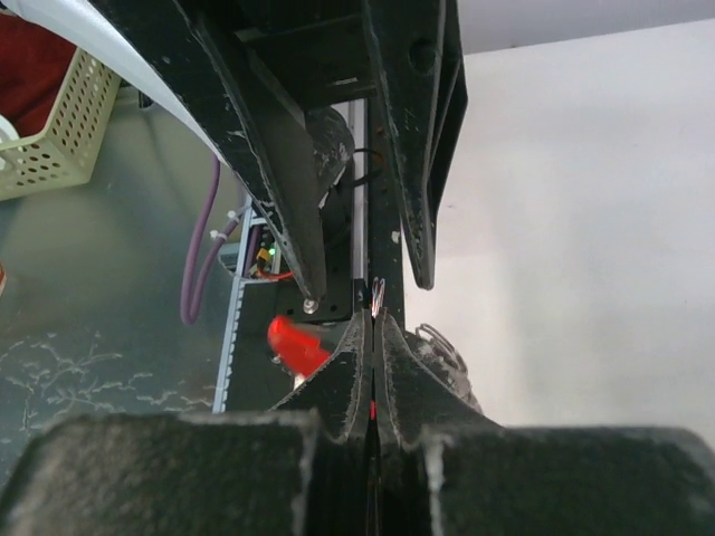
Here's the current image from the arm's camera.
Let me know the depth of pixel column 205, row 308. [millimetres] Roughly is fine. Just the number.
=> 465
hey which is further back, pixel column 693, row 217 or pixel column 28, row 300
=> pixel column 28, row 300
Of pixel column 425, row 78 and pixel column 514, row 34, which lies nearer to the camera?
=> pixel column 425, row 78
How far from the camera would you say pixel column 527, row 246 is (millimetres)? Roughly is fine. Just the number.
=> 432
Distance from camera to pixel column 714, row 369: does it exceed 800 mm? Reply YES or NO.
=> NO
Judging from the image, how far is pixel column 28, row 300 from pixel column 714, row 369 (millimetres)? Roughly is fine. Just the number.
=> 635
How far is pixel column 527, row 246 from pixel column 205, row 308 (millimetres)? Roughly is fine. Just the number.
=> 308
